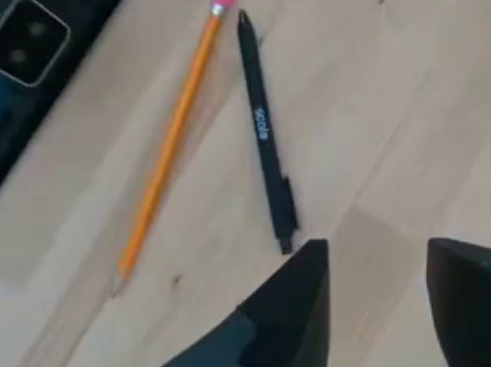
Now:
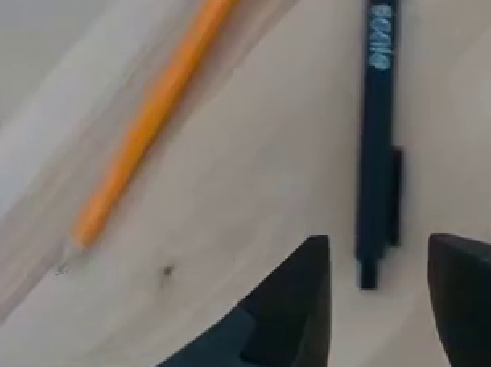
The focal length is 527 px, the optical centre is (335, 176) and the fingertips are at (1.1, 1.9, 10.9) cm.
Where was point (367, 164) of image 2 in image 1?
[271, 188]
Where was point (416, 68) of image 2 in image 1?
[284, 135]
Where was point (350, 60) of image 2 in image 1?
[249, 139]
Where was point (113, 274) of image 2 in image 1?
[145, 289]
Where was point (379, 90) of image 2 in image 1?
[267, 150]
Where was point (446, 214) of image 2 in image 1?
[318, 204]
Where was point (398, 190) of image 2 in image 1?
[291, 198]
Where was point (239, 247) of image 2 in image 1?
[213, 253]
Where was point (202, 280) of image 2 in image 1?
[195, 282]
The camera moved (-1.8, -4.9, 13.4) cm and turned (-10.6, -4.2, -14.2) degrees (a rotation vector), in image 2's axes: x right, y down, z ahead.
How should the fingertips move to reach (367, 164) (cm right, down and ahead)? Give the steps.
Same point in image 1: (271, 188)
Lens distortion: small
Corrected for the turn = (271, 188) rotated by (10.6, 4.2, 14.2) degrees = (320, 79)
Parallax in y = 79 - 164 = -85 px
Pixels from centre = 79 - 176 = -97 px
Depth = (focal length · move down - pixels from centre · move ahead) / parallax = (527 · (-4.9) - (-97) · 13.4) / (-85) = (-2582.3 - (-1299.8)) / (-85) = -1282.5 / (-85) = 15.1 cm
Right of the camera = (x - centre x) · depth / focal length = (367 - 335) · 15.1 / 527 = 0.9 cm
Down from the camera = (y - centre y) · depth / focal length = (164 - 176) · 15.1 / 527 = -0.3 cm
From the fingertips = (right, down, depth) - fingertips = (0.9, -0.3, 15.1) - (1.1, 1.9, 10.9) = (-0.2, -2.2, 4.2) cm
Between the fingers? no
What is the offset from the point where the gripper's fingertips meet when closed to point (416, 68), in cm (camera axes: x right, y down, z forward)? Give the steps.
Same point in image 1: (284, 135)
Lens distortion: small
Corrected for the turn = (284, 135) rotated by (10.6, 4.2, 14.2) degrees = (346, 29)
Parallax in x = 346 - 416 = -70 px
Pixels from centre = 346 - 335 = 11 px
Depth = (focal length · move right - pixels from centre · move ahead) / parallax = (527 · (-1.8) - 11 · 13.4) / (-70) = (-948.6 - 147.4) / (-70) = -1096 / (-70) = 15.7 cm
Right of the camera = (x - centre x) · depth / focal length = (416 - 335) · 15.7 / 527 = 2.4 cm
Down from the camera = (y - centre y) · depth / focal length = (68 - 176) · 15.7 / 527 = -3.2 cm
From the fingertips = (right, down, depth) - fingertips = (2.4, -3.2, 15.7) - (1.1, 1.9, 10.9) = (1.3, -5.1, 4.8) cm
Between the fingers? no
